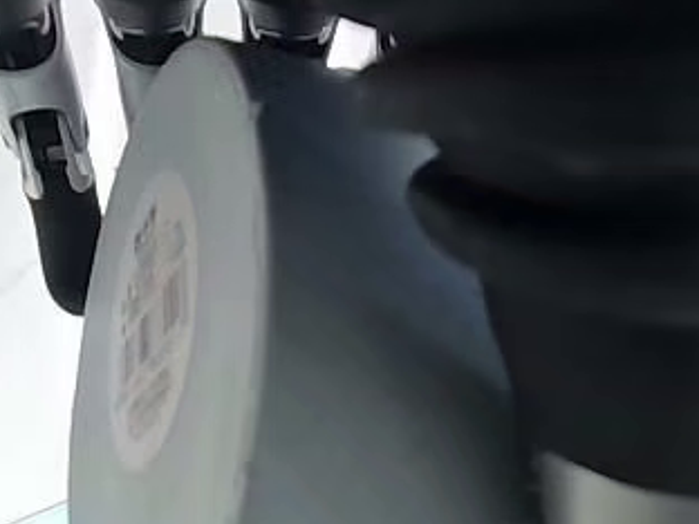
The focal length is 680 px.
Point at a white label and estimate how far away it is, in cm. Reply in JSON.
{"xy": [155, 310], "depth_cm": 9.8}
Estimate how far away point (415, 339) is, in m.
0.07
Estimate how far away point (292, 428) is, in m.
0.07
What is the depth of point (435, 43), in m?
0.06
